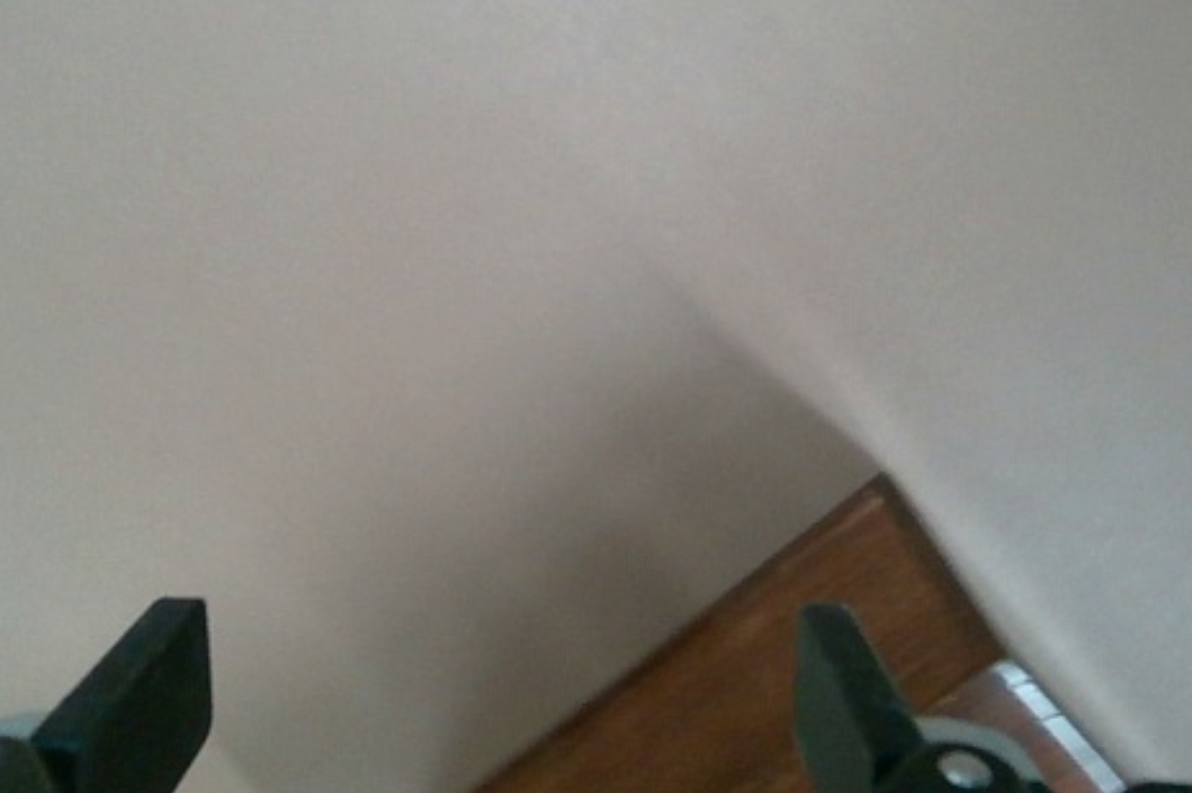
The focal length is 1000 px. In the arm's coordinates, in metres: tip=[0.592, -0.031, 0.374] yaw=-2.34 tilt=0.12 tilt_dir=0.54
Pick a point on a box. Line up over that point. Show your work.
Box: at (737, 742)
Spot straight below the gripper: (625, 348)
Gap right in the image: about 0.051 m
Gap up in the image: about -0.141 m
Image right, in the arm's axes = (cos(yaw), sin(yaw)) = (cos(-2.34), sin(-2.34)) = (-0.696, -0.718)
Image up, in the arm's axes = (-sin(yaw), cos(yaw)) = (0.718, -0.696)
Move = gap right * image right + gap up * image up = 0.051 * (-0.696, -0.718) + (-0.141) * (0.718, -0.696) = (-0.137, 0.062) m
New position = tip + move = (0.592, -0.031) + (-0.137, 0.062) = (0.455, 0.031) m
Length of the move = sqrt((-0.137)^2 + 0.062^2) = 0.150 m
Already lined up (within 0.02 m)? 0.150 >= 0.02, so no
